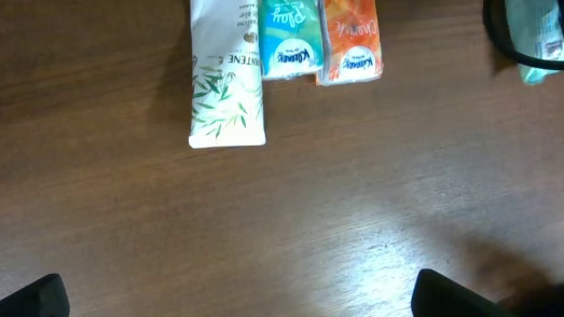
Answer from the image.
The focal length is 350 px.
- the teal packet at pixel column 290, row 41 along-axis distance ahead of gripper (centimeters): 22.5
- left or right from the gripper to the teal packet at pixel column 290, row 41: right
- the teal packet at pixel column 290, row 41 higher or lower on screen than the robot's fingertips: higher
